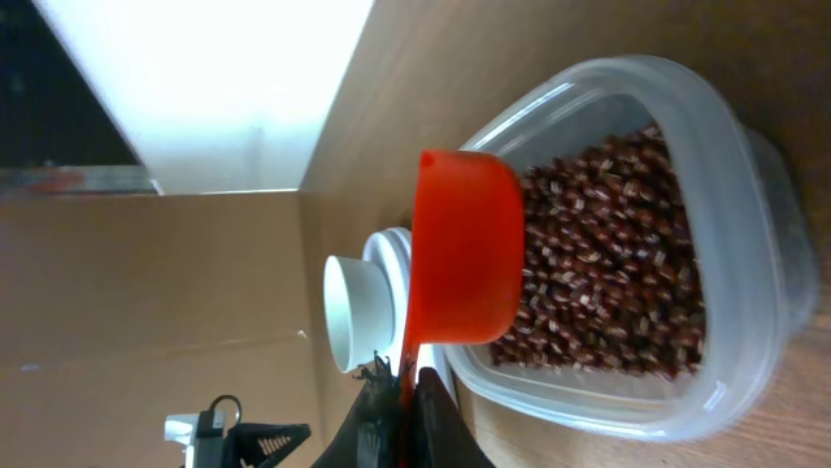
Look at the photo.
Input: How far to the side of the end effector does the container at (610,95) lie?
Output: 6.2 centimeters right
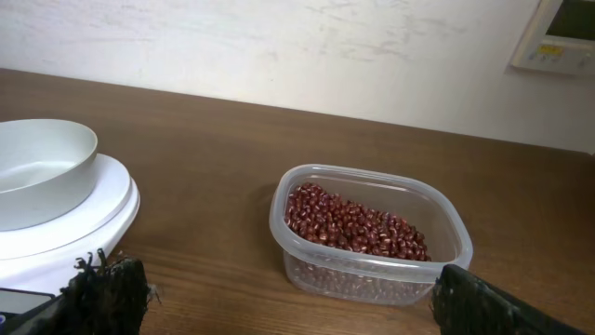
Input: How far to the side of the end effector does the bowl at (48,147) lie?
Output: 24.9 centimeters left
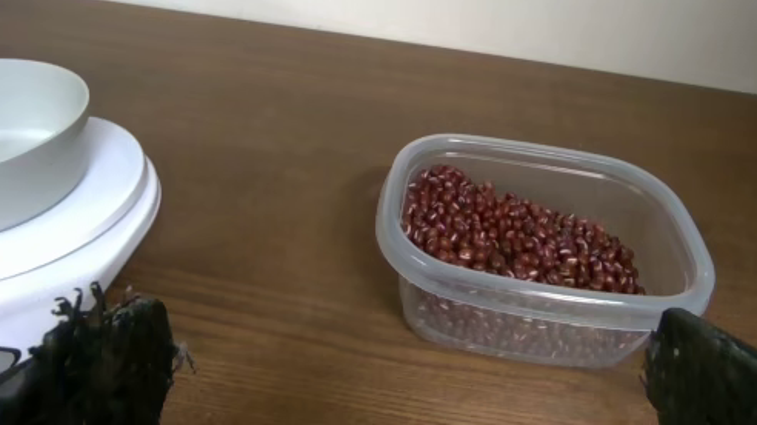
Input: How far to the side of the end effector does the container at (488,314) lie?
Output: 3.2 centimeters right
